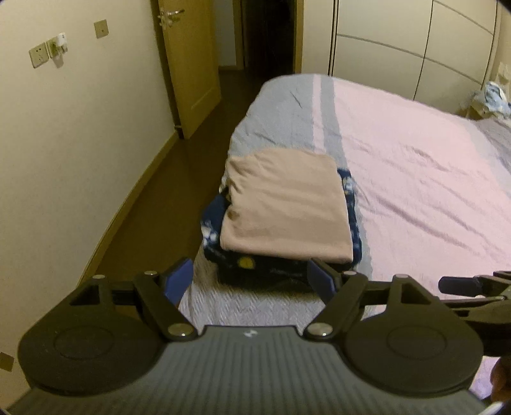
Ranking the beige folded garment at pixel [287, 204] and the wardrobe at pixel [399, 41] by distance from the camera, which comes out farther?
The wardrobe.
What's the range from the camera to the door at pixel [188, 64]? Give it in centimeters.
133.1 centimeters.
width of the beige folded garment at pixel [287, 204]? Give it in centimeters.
19.2 centimeters.
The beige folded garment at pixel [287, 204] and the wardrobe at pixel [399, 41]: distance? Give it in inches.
83.1 inches.
